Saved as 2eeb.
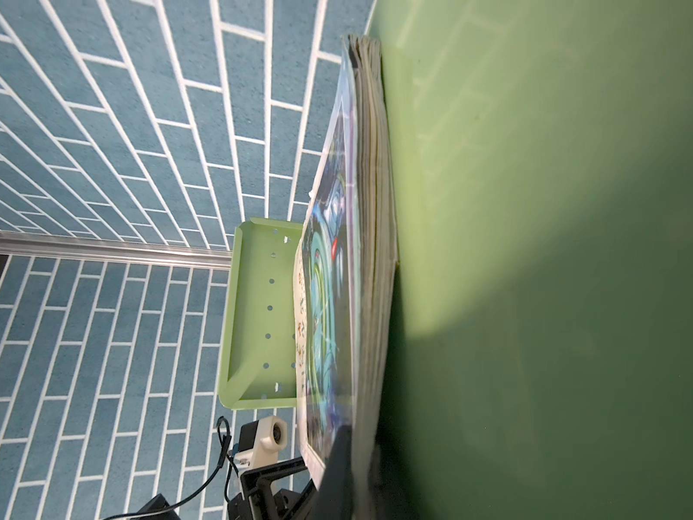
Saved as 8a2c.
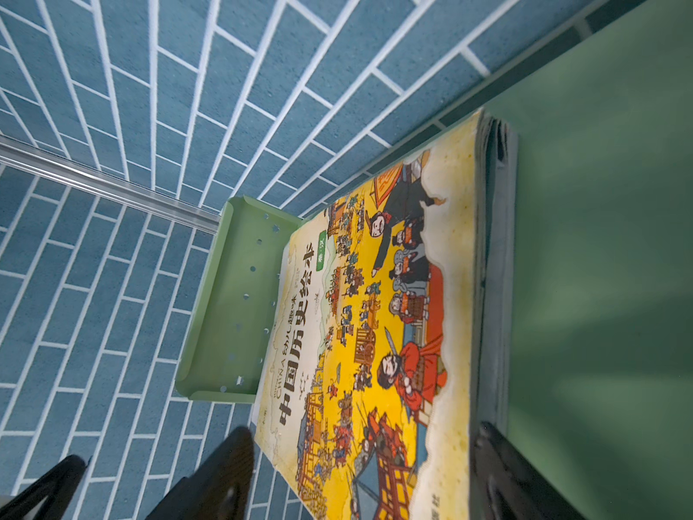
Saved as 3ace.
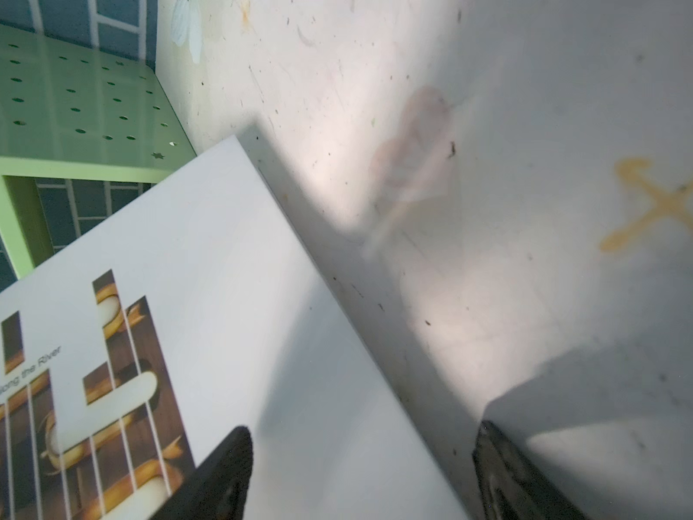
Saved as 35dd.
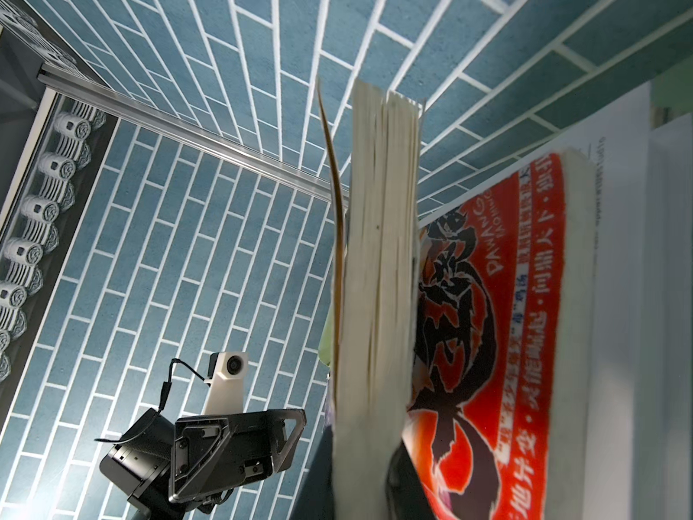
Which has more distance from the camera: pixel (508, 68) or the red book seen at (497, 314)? pixel (508, 68)
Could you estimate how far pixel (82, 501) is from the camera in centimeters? 58.1 cm
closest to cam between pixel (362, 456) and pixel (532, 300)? pixel (362, 456)
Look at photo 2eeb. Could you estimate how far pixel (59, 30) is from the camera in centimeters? 26.3 cm
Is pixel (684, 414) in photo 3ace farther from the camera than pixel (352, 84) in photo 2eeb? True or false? false
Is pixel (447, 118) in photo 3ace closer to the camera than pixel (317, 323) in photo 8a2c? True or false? true
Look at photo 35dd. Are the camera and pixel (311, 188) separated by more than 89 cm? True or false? false
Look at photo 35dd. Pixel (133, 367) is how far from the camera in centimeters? 60.7 cm
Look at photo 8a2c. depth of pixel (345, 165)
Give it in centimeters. 40.5 cm
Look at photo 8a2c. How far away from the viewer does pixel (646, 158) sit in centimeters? 9.4 cm
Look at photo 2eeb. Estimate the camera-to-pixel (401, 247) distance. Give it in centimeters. 8.8 cm
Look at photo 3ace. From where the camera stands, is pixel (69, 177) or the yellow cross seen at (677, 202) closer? the yellow cross seen at (677, 202)
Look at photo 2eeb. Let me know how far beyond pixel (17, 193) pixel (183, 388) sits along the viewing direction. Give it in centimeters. 12.4 cm
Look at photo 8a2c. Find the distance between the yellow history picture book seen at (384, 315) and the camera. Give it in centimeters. 16.2 cm
